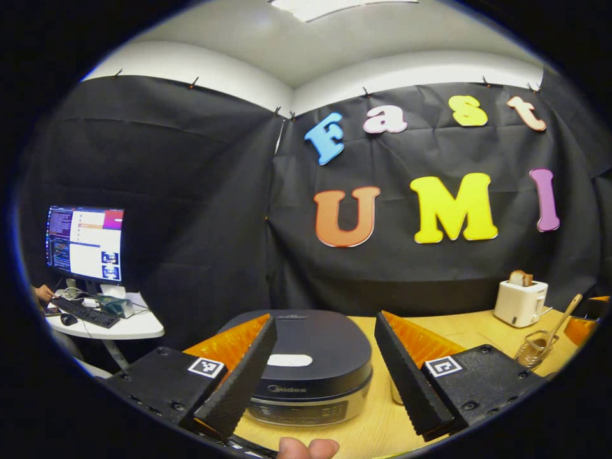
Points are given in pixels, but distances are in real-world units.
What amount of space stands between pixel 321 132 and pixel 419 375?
122.1cm

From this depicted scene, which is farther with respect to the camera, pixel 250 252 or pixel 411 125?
pixel 250 252

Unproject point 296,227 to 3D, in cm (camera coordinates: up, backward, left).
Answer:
(0.9, -96.7, 4.8)

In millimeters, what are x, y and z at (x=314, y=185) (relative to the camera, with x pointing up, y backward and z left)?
(255, -1006, -41)

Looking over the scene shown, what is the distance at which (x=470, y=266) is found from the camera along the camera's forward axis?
0.55 m

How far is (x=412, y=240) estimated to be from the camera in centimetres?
68.5

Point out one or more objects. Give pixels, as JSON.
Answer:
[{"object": "dark rice cooker", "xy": [312, 357]}, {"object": "monitor", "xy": [84, 242]}, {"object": "small white desk", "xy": [114, 328]}]

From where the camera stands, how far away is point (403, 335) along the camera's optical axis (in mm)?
98

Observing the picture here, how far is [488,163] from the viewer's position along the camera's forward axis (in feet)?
1.68

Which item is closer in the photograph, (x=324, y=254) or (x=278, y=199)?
(x=324, y=254)

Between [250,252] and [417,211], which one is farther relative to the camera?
[250,252]

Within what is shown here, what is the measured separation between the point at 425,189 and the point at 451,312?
1.902 ft

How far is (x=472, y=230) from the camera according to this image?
55.0 cm

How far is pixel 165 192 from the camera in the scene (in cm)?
74.9

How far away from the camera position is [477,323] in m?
0.45

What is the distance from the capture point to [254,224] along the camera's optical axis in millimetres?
1046

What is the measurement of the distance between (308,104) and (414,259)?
185.7 cm

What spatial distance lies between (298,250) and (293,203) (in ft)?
0.91
